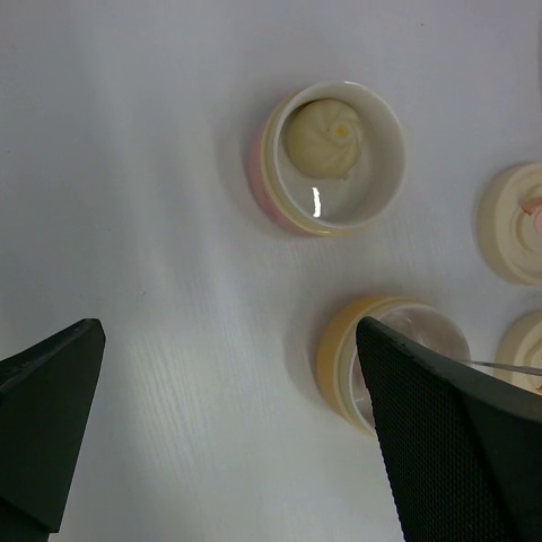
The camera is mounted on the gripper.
As a diptych made by cutting this image in two, which panel omits the part of the pink-sided bowl near (386, 181), left or right?
=> left
To keep clear of the cream ball, should the operator jog the gripper to the left or right, as seen in the camera image?
=> left
